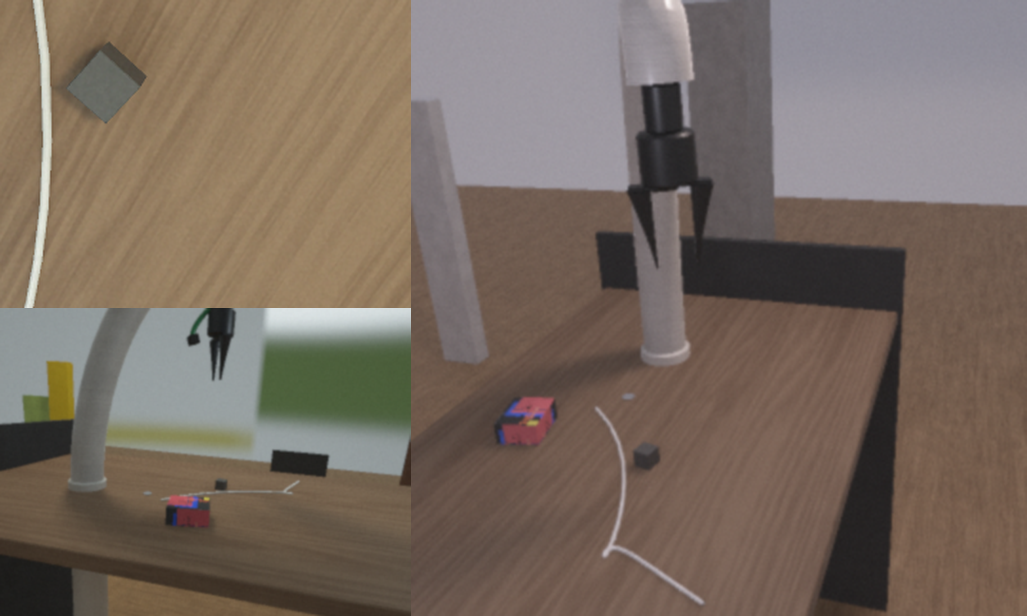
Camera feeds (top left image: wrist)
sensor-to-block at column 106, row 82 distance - 34.9 cm
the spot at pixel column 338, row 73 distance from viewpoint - 36.9 cm
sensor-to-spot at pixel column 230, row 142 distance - 38.3 cm
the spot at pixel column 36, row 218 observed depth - 40.1 cm
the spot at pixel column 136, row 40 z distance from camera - 36.8 cm
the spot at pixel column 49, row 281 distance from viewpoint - 41.3 cm
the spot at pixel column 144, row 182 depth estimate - 39.2 cm
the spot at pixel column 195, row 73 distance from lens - 37.2 cm
